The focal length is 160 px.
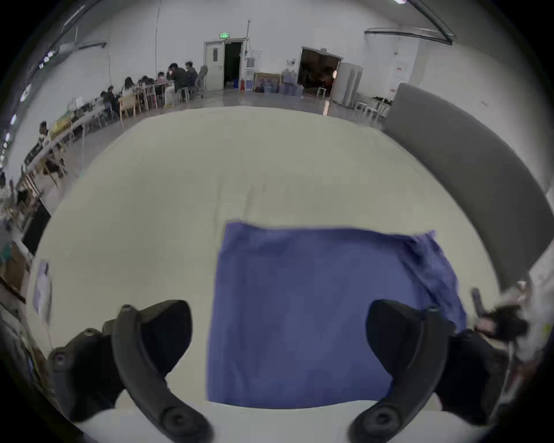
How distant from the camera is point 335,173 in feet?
1.458

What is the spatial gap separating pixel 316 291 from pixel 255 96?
550.2 centimetres

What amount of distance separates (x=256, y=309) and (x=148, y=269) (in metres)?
0.201

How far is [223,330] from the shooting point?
0.184m

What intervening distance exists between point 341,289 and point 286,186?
0.255m

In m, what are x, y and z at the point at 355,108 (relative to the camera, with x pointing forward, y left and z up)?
(4.546, -2.793, 4.054)

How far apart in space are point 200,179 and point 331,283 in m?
0.374

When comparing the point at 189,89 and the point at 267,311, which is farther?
the point at 189,89

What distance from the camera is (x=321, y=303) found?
219 millimetres

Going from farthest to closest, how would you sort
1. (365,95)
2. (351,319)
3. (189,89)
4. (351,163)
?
(365,95)
(189,89)
(351,163)
(351,319)

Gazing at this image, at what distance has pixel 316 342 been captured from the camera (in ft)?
0.594

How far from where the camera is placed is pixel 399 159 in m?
0.625

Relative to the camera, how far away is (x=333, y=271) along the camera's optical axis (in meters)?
0.254

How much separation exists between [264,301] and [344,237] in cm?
18.8

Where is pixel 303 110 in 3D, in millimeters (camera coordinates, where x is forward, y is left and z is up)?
(3100, -584, 2506)

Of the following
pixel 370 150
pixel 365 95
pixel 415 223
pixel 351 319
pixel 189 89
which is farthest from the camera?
pixel 365 95

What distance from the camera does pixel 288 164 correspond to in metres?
0.449

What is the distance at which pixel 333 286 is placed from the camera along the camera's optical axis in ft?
0.777

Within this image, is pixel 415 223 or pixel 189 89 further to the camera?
pixel 189 89

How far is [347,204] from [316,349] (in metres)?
0.305

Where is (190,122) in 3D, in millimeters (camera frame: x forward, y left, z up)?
(701, 471, 538)

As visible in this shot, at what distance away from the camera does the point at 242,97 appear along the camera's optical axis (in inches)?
147.50

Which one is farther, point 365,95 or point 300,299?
point 365,95
